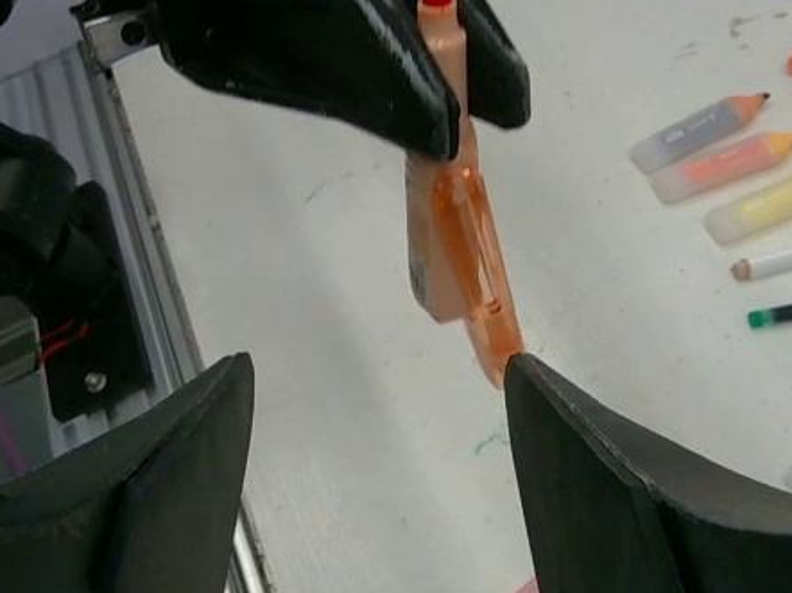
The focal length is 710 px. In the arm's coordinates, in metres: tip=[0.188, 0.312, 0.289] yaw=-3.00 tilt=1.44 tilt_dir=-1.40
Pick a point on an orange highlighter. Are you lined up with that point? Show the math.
Orange highlighter: at (459, 280)
Spot straight below the gripper: (491, 548)
Gap right in the picture ≈ 0.019 m, after correcting for the viewing angle (in raw pixels, the point is left of the landing spot)
Gap up in the picture ≈ 0.009 m
Picture right, in the arm's axes = (cos(yaw), sin(yaw)) = (cos(-3.00), sin(-3.00)) = (-0.990, -0.141)
Picture up, in the arm's axes = (-sin(yaw), cos(yaw)) = (0.141, -0.990)
Move = gap right * picture right + gap up * picture up = 0.019 * (-0.990, -0.141) + 0.009 * (0.141, -0.990) = (-0.018, -0.012) m
New position = tip + move = (0.188, 0.312) + (-0.018, -0.012) = (0.170, 0.300) m
Distance to move = sqrt((-0.018)^2 + (-0.012)^2) = 0.022 m
Lined up (within 0.02 m)? 0.022 >= 0.02, so no
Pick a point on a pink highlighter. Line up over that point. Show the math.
Pink highlighter: at (753, 154)
Spot straight below the gripper: (491, 548)
Gap right in the picture ≈ 0.189 m
Gap up in the picture ≈ 0.229 m
Picture right, in the arm's axes = (cos(yaw), sin(yaw)) = (cos(-3.00), sin(-3.00)) = (-0.990, -0.141)
Picture up, in the arm's axes = (-sin(yaw), cos(yaw)) = (0.141, -0.990)
Move = gap right * picture right + gap up * picture up = 0.189 * (-0.990, -0.141) + 0.229 * (0.141, -0.990) = (-0.155, -0.253) m
New position = tip + move = (0.188, 0.312) + (-0.155, -0.253) = (0.033, 0.059) m
Distance to move = sqrt((-0.155)^2 + (-0.253)^2) = 0.297 m
Lined up to begin with (within 0.02 m)? 0.297 >= 0.02, so no
